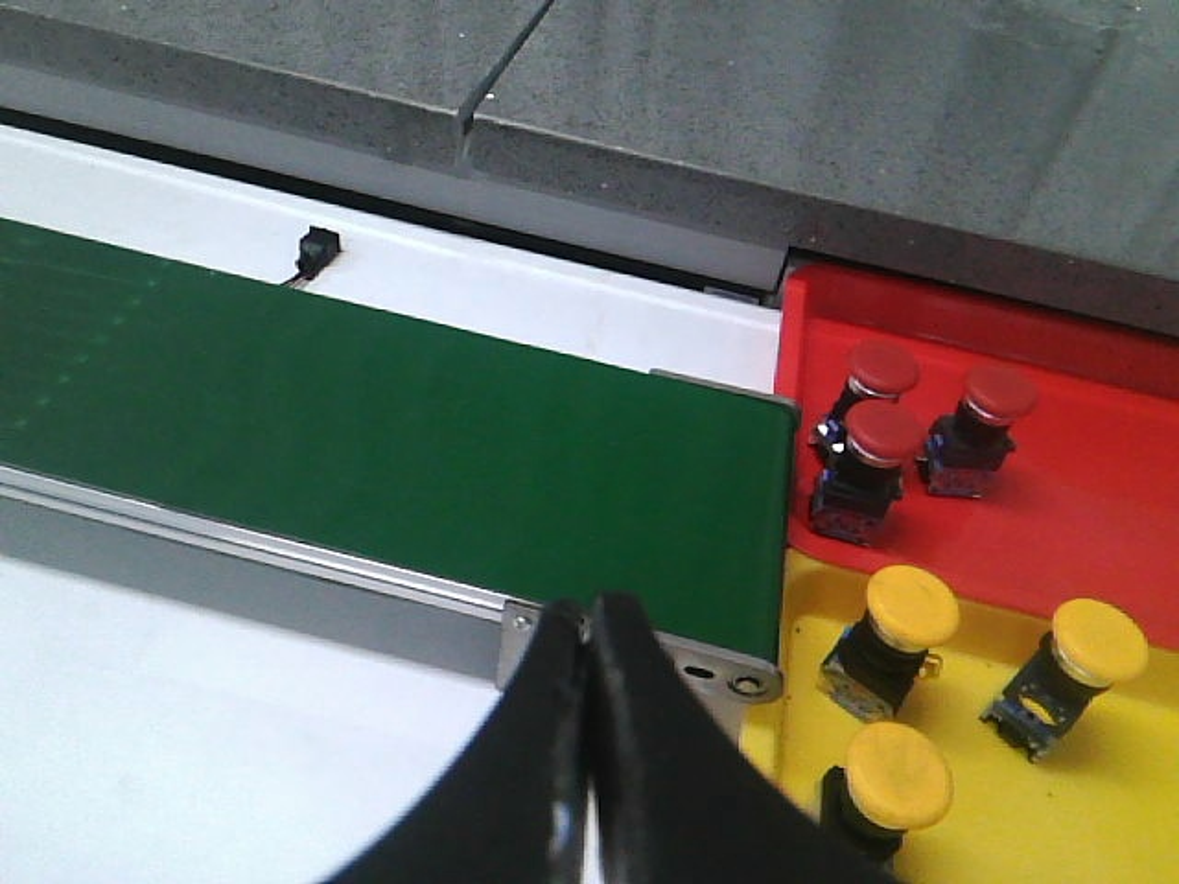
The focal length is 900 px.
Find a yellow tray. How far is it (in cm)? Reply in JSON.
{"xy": [1087, 814], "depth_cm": 39.5}
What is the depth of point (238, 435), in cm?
40.2
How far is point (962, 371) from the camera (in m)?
0.598
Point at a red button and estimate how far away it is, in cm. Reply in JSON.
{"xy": [881, 367], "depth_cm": 47.3}
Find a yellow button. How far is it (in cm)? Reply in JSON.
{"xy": [898, 774], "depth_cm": 32.0}
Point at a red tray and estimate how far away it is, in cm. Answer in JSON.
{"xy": [1078, 520], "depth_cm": 51.7}
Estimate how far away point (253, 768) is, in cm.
37.1
